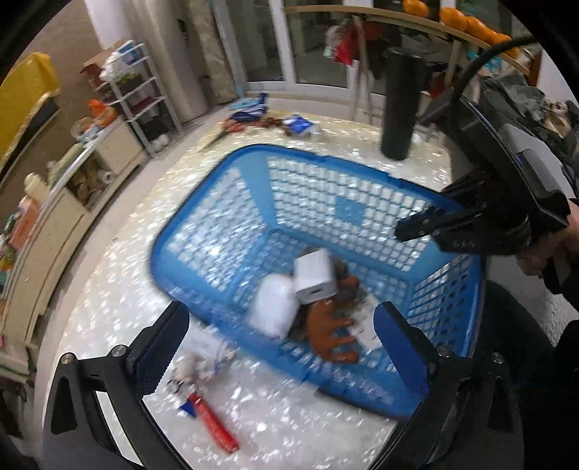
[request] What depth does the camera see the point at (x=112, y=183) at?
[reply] 48.9 inches
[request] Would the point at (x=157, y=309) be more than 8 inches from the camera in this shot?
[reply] yes
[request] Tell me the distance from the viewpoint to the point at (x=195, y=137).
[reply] 58.9 inches
